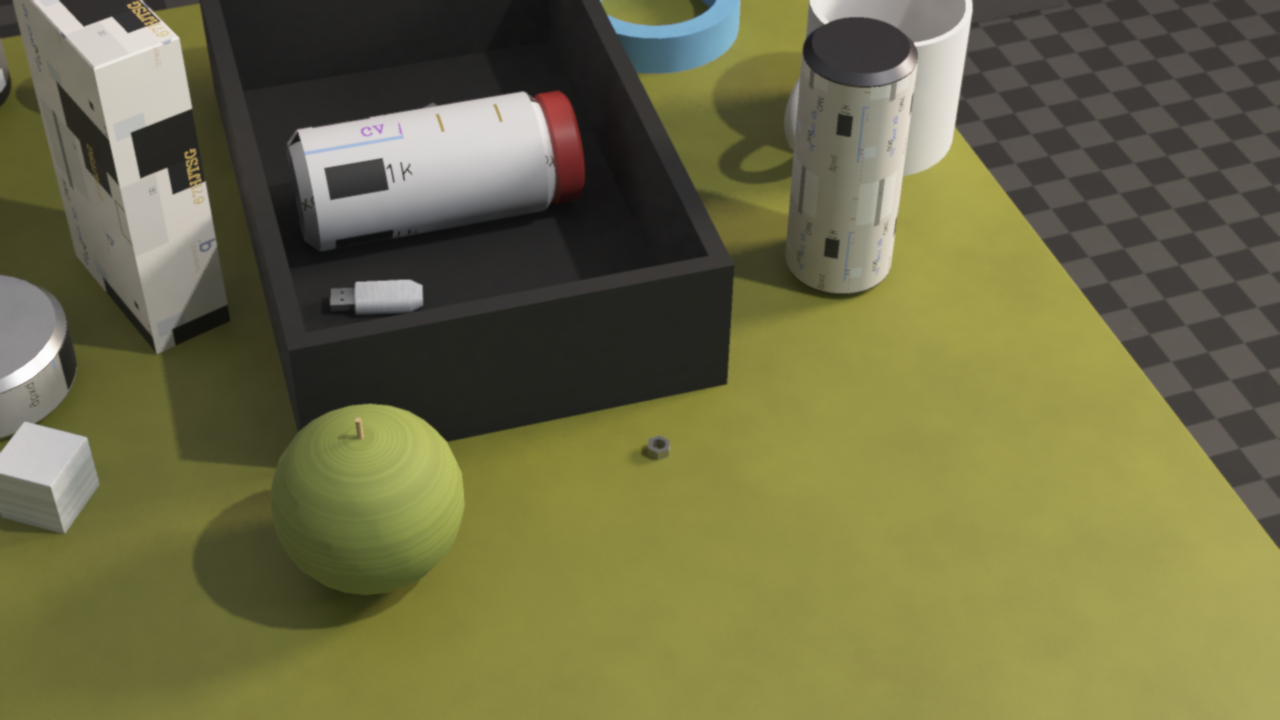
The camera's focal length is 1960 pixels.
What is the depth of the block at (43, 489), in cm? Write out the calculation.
True size ≈ 4.2 cm
Endpoints: (35, 525), (59, 431)
Size in the image = √((59 - 35)² + (525 - 431)²) = 97 px
Distance from the camera = focal length · true size / size in the image = 1960 · 4.2 / 97 = 84.9 cm
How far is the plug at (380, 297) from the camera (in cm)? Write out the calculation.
True size ≈ 4.5 cm
Endpoints: (330, 300), (422, 295)
Size in the image = √((422 - 330)² + (300 - 295)²) = 92 px
Distance from the camera = focal length · true size / size in the image = 1960 · 4.5 / 92 = 95.9 cm
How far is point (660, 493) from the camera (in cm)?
87.5
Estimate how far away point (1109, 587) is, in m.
0.839
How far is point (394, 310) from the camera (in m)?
0.949
